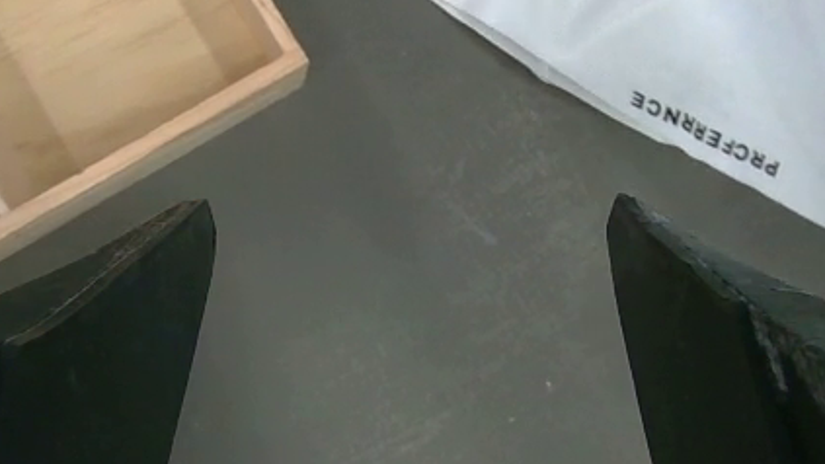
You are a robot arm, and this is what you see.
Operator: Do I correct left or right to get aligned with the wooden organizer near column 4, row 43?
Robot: Left
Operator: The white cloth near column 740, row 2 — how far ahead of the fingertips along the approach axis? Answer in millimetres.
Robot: 195 millimetres
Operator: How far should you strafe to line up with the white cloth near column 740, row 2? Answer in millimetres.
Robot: 157 millimetres right
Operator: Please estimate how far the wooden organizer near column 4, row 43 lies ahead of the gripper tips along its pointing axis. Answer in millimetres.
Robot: 134 millimetres
